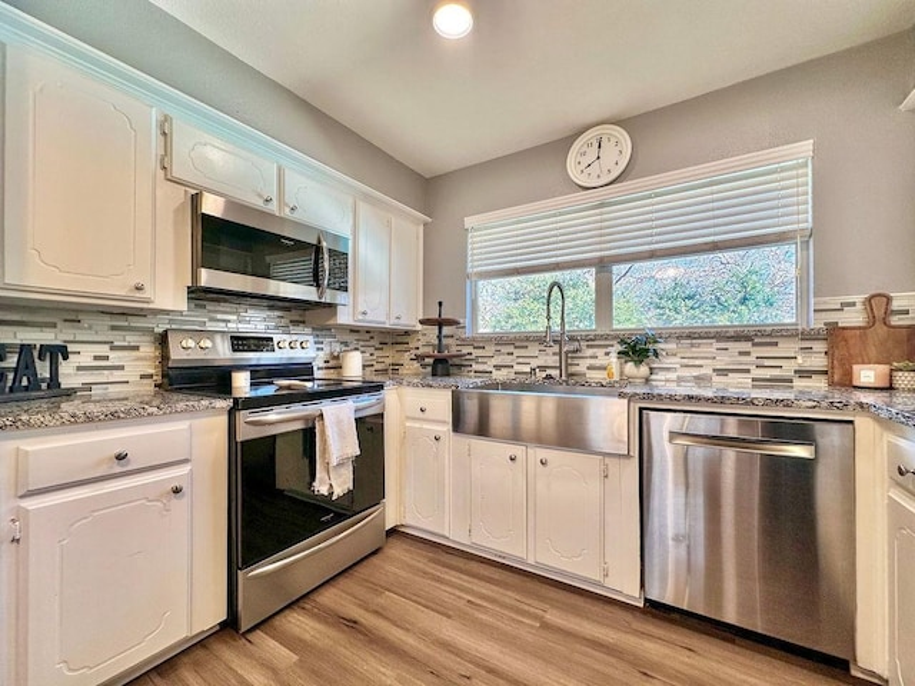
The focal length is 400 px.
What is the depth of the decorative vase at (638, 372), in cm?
222.7
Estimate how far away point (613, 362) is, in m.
2.32
